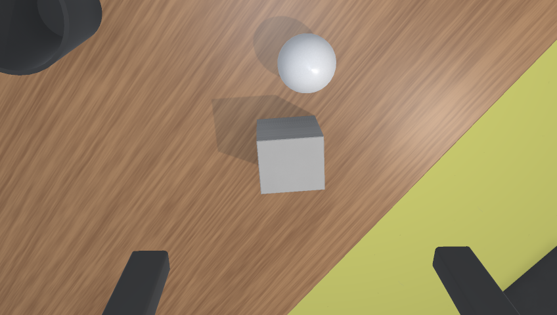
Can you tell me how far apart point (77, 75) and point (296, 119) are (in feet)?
0.63

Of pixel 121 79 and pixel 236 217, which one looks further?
pixel 236 217

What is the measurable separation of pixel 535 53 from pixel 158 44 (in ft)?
1.06

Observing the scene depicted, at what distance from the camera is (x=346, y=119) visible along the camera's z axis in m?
0.37

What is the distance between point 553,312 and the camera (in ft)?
4.17

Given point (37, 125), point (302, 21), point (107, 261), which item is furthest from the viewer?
point (107, 261)

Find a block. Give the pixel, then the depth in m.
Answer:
(290,154), 0.321 m

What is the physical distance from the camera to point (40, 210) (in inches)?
15.58

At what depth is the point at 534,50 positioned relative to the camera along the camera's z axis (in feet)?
1.17

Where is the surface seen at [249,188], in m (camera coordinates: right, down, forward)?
(-0.028, 0.029, 0.396)

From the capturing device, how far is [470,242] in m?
1.37

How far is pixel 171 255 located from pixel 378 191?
21.9cm

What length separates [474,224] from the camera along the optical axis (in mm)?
1344

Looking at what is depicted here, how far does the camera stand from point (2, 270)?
419 mm

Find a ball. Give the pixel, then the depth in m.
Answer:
[307,63], 0.307 m

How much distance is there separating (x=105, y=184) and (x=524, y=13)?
0.40 m

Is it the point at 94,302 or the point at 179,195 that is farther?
the point at 94,302

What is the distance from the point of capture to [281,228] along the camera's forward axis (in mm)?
415

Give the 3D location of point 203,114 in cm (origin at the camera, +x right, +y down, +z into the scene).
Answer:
(-6.7, -3.8, 36.6)

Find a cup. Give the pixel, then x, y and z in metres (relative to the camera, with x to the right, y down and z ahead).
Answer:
[43, 31], at (-0.184, -0.099, 0.322)
